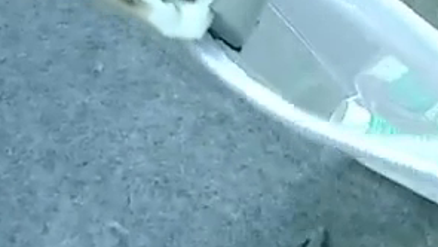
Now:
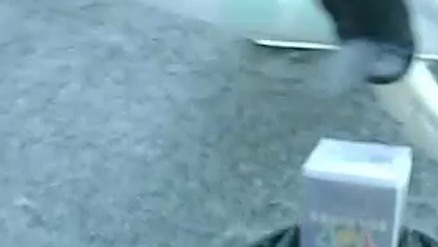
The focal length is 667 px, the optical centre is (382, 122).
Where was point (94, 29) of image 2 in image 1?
[210, 94]
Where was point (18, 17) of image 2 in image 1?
[148, 63]
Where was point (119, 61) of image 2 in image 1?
[225, 128]
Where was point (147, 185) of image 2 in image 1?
[224, 242]
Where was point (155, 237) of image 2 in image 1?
out of view
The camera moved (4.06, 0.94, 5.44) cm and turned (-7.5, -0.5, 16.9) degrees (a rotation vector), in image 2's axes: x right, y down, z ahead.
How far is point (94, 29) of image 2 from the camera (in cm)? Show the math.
Same point in image 1: (210, 94)
Lens distortion: small
With the camera's turn undone = (210, 94) rotated by (7.5, 0.5, -16.9) degrees = (201, 58)
Parallax in x = 201 − 94 = 107 px
Pixels from centre = 201 − 382 = -181 px
Depth = (focal length × move right − pixels from centre × move ahead) / parallax = (667 × 4.06 − (-181) × 5.44) / 107 = (2708.02 − (-984.64)) / 107 = 3692.66 / 107 = 34.5 cm
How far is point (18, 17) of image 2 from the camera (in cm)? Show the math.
Same point in image 1: (148, 63)
Lens distortion: small
With the camera's turn undone = (148, 63) rotated by (7.5, 0.5, -16.9) degrees = (131, 46)
Parallax in x = 131 − 18 = 113 px
Pixels from centre = 131 − 382 = -251 px
Depth = (focal length × move right − pixels from centre × move ahead) / parallax = (667 × 4.06 − (-251) × 5.44) / 113 = (2708.02 − (-1365.44)) / 113 = 4073.46 / 113 = 36.0 cm
